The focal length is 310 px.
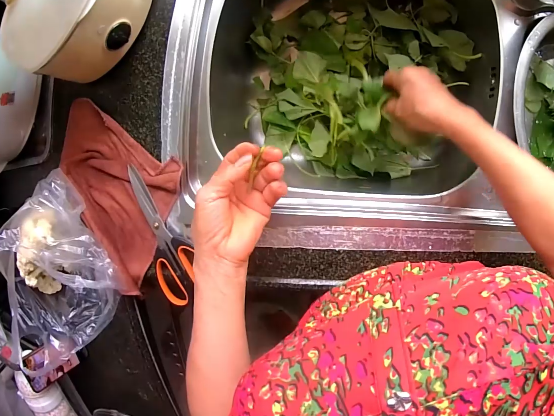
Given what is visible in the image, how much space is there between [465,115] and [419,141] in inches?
3.36

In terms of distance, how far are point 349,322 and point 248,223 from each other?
143mm

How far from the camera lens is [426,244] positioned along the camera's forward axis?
0.330 metres

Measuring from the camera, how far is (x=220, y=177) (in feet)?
0.885

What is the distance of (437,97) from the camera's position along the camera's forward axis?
11.08 inches

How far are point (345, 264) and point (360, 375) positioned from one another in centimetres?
21.4

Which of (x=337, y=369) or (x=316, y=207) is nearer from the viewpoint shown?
(x=337, y=369)

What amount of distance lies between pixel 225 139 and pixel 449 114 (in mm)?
323

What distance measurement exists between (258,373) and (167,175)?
262mm

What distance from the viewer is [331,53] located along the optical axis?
0.431 meters

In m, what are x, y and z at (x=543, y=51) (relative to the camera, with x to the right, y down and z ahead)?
(0.391, -0.271, 0.302)

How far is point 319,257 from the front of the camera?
14.08 inches

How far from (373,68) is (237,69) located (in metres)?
0.215

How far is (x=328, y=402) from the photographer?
0.138 metres

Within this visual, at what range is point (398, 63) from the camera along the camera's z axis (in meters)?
0.389

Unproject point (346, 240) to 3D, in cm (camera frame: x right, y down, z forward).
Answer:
(7.9, 3.7, 34.6)

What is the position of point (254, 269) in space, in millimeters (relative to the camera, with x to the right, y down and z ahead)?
(-29, 74, 372)

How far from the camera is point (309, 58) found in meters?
0.434

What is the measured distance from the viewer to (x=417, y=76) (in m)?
0.295
